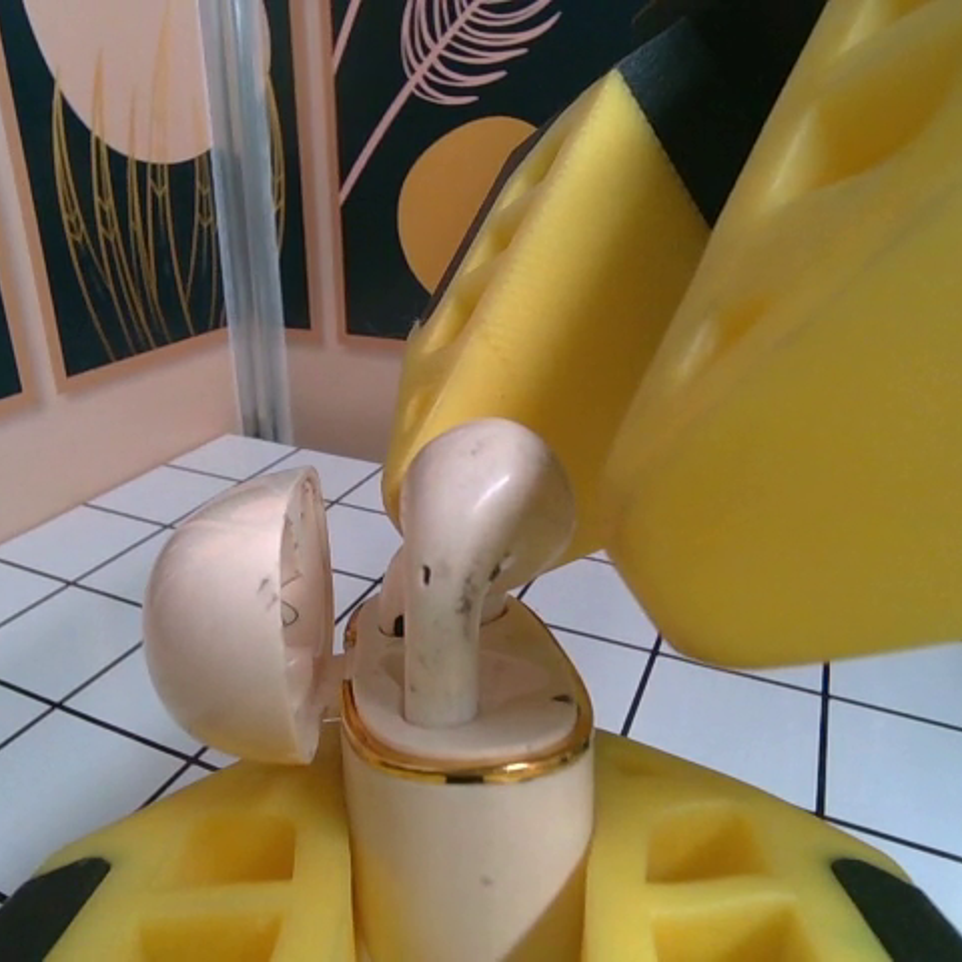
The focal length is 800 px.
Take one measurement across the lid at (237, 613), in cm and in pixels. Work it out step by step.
True size ≈ 2.3 cm
Endpoints: (229, 493), (248, 759)
Size in the image = sqrt((248 - 229)^2 + (759 - 493)^2) = 267 px
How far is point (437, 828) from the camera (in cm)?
6.0
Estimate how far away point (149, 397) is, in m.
0.748
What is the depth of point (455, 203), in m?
0.725
